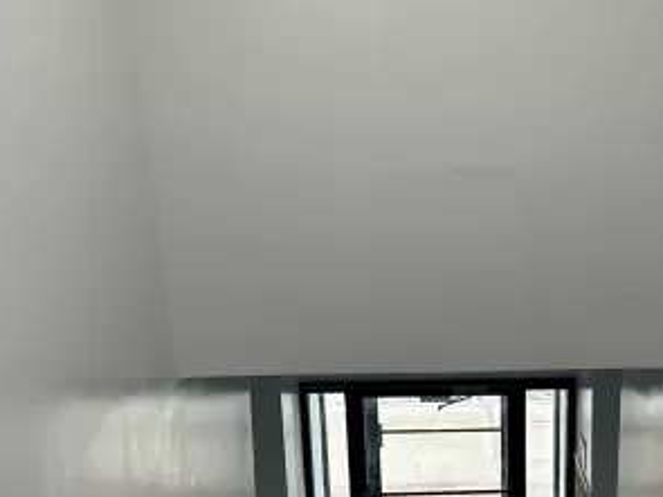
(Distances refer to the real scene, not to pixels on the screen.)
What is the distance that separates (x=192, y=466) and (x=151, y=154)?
1447mm

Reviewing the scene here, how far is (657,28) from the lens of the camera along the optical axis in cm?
414

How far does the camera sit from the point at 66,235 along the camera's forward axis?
337 cm

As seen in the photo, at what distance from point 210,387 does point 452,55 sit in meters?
2.22

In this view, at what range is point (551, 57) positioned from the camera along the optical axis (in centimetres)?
421

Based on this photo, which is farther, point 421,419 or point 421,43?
point 421,419

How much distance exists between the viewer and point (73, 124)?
3.47 meters

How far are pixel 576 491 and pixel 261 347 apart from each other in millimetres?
4748

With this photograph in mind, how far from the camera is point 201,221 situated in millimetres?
4580

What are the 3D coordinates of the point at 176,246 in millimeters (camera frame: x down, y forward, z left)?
(-6, 4637, 600)

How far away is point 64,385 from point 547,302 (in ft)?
6.91

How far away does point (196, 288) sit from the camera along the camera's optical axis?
185 inches

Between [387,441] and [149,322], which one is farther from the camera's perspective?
[387,441]

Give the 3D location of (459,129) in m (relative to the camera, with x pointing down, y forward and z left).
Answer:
(-0.43, 4.35, -0.47)

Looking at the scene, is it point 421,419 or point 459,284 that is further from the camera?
point 421,419

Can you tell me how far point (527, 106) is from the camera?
4296mm

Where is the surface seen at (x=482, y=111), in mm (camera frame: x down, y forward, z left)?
(-496, 4314, -549)

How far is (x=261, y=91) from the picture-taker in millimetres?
4325

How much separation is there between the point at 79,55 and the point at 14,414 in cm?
122

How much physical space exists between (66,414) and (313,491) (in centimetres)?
588

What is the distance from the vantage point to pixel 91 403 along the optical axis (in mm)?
3518
